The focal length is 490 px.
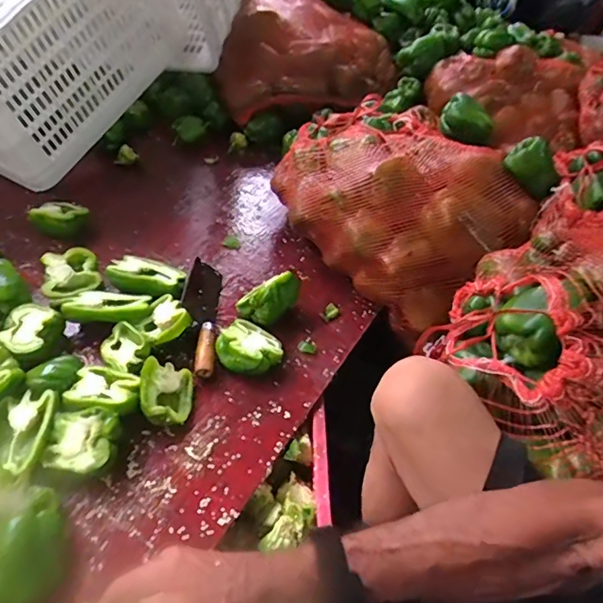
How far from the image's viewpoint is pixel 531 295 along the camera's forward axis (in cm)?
55.9

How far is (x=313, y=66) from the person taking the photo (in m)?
1.136

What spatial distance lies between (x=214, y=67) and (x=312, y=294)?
558mm

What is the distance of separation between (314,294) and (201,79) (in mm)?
679

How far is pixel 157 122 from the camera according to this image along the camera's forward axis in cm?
113.6

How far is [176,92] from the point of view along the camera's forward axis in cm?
112.8

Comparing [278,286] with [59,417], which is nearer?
[59,417]

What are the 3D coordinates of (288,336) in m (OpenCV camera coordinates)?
(-0.021, 0.054, 0.761)

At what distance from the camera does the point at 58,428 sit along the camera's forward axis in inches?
23.38

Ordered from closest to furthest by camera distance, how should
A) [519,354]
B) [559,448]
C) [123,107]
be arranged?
1. [559,448]
2. [519,354]
3. [123,107]

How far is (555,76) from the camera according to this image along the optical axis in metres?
1.234

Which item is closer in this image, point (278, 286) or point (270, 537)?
point (270, 537)

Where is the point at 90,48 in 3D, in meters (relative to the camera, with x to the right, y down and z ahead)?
(-0.395, -0.472, 0.914)

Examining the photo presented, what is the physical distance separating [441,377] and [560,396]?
127mm

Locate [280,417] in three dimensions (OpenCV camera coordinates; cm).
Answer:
(-2.8, 15.9, 67.2)

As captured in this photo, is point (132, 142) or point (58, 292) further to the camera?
point (132, 142)

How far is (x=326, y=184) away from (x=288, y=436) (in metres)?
0.397

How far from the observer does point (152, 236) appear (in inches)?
36.45

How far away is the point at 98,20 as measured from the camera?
899 mm

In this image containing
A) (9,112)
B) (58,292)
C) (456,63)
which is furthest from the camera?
(456,63)

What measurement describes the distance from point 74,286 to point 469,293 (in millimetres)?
595

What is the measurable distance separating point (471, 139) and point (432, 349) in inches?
17.70

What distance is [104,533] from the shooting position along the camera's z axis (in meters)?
0.557
